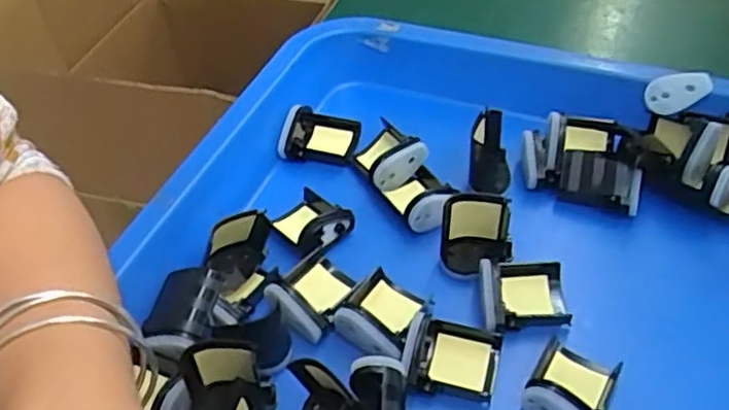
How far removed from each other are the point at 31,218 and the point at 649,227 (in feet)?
0.98

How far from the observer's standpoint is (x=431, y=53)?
450mm

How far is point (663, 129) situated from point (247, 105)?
239mm

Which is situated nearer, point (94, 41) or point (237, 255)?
point (237, 255)

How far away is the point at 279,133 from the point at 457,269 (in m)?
0.14

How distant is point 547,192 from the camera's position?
0.39 meters

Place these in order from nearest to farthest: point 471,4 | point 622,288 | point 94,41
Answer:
point 622,288 → point 471,4 → point 94,41

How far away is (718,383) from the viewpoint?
0.32m

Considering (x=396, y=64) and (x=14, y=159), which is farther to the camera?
(x=396, y=64)

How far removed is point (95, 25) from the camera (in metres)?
1.20

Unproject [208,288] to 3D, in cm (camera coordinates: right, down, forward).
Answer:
(-7.3, 3.9, 33.0)

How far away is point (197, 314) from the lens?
0.32 m

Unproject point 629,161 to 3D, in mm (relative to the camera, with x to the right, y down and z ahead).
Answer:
(147, -24, 388)

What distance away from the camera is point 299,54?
0.44 metres

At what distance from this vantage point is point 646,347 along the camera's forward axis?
334mm

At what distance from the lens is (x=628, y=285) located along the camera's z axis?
13.93 inches

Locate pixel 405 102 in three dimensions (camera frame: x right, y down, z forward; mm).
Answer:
(27, -68, 468)

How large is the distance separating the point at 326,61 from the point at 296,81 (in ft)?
0.09

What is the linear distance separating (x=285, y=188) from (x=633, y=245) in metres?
0.20

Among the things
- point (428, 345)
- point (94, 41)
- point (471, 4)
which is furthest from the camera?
point (94, 41)

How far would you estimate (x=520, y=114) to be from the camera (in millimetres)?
441

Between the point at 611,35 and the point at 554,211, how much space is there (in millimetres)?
192

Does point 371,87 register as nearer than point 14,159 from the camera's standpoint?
No
